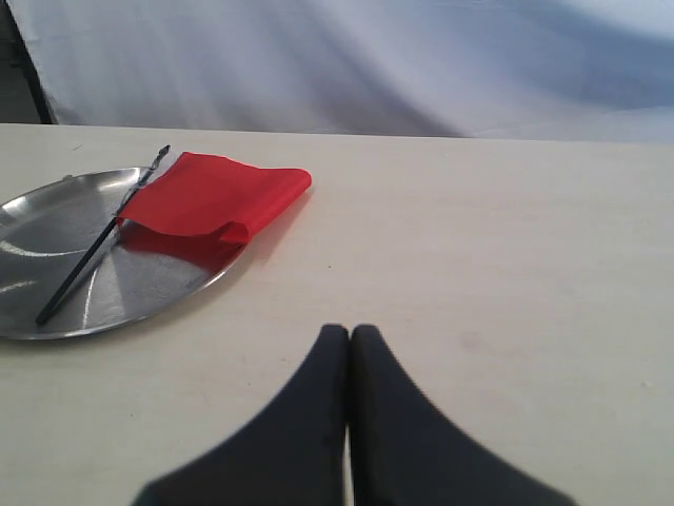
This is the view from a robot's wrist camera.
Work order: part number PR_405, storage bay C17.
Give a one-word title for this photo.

Tabletop

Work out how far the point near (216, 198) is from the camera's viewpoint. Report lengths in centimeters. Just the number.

49.7

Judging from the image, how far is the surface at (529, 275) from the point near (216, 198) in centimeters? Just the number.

28.9

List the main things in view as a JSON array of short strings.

["round metal tray", "folded cloth", "thin dark stick", "table", "pale sheet in the background", "gripper jaws"]

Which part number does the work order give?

The work order gives part number PR_405.

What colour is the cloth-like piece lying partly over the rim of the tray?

Bright red

